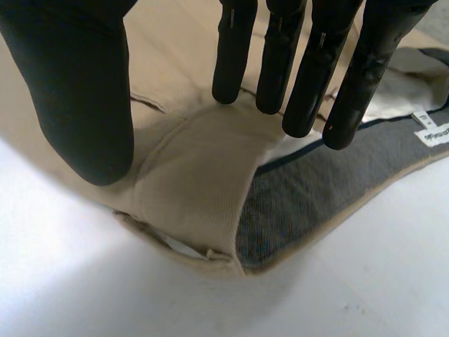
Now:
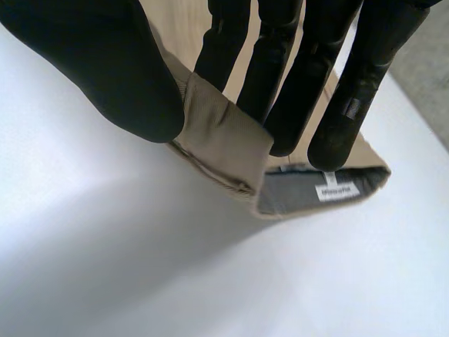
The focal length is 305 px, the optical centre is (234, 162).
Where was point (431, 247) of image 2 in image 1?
out of view
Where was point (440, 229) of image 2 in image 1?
out of view
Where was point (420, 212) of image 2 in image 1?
out of view
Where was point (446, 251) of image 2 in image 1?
out of view
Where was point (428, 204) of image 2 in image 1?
out of view
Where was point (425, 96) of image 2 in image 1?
out of view
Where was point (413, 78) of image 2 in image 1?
[437, 20]
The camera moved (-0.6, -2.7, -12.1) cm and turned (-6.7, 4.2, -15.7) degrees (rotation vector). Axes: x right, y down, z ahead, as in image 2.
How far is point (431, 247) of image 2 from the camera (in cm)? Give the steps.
In image 1: out of view, so can't triangulate
Depth by eye ≈ 42.8 cm
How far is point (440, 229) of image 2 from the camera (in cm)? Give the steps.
In image 1: out of view, so can't triangulate
Depth by eye ≈ 46.8 cm
